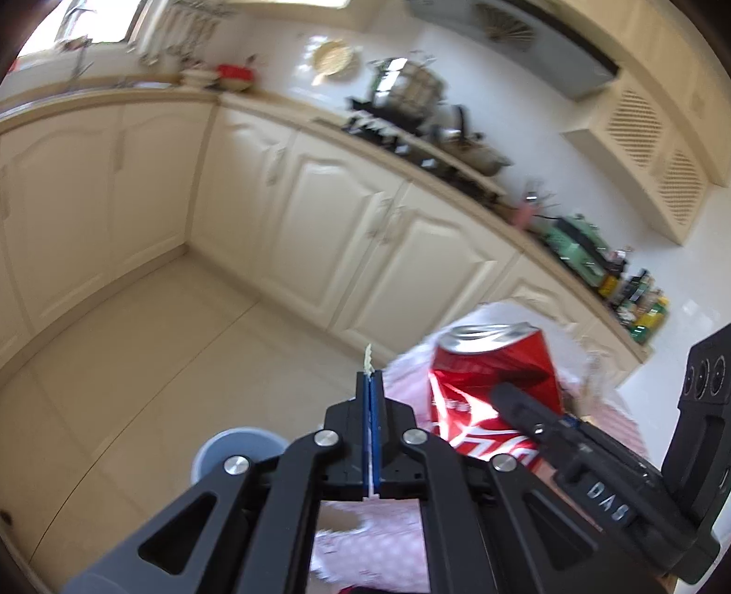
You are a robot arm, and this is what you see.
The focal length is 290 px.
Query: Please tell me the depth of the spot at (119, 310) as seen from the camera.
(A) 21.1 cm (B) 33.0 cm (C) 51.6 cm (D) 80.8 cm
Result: D
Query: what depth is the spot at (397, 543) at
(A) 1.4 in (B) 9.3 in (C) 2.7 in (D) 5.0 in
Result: B
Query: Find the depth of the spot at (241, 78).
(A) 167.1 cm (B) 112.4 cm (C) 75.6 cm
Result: B
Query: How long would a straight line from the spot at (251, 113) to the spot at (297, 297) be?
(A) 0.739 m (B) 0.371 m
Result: A
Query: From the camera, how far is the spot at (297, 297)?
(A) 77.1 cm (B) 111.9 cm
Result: B
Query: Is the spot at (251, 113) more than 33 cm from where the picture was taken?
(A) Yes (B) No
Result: A
